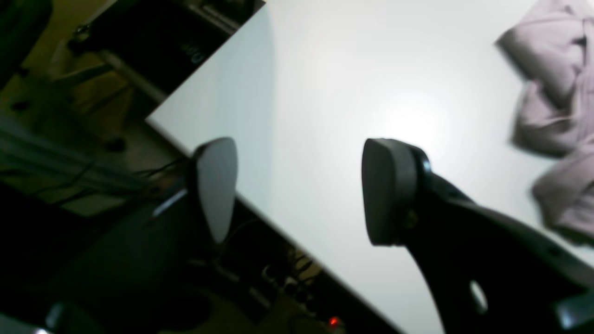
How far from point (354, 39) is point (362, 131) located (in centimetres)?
11.4

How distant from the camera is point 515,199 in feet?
0.678

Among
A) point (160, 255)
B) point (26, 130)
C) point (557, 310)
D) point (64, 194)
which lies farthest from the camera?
point (64, 194)

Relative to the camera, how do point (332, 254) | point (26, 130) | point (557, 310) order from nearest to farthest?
point (557, 310) → point (332, 254) → point (26, 130)

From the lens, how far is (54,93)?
1073 millimetres

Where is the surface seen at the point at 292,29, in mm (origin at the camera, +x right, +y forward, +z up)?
(-11, 288, 161)

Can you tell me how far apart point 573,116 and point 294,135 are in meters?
0.250

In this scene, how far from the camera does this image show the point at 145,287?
64 millimetres

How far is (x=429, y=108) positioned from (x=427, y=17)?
0.118m

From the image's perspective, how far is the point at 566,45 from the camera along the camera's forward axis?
25.0cm

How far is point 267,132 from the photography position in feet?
0.820

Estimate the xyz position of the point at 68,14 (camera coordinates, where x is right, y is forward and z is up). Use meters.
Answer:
(-1.158, 1.224, 0.774)

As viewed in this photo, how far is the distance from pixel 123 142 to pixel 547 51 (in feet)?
4.528

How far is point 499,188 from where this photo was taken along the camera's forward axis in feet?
0.693

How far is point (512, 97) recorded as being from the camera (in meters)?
0.238

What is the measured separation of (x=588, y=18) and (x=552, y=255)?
37.5cm

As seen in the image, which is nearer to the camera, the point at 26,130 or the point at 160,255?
the point at 160,255

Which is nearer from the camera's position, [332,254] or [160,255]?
[160,255]

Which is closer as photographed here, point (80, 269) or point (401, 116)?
point (80, 269)

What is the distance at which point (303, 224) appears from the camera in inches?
8.55

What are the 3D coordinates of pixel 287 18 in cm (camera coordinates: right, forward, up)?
(-1.7, 29.3, 17.7)

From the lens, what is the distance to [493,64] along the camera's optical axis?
252 millimetres

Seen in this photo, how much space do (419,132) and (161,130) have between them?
254 mm
